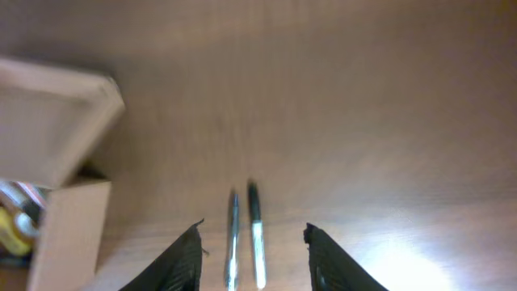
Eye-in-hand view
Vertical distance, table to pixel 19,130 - 65 millimetres
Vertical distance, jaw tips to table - 252 millimetres
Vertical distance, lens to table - 347 millimetres
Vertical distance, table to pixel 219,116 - 0 millimetres
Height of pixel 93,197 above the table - 26 millimetres
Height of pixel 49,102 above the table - 17 millimetres
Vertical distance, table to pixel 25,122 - 54 millimetres
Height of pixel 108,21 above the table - 0 millimetres
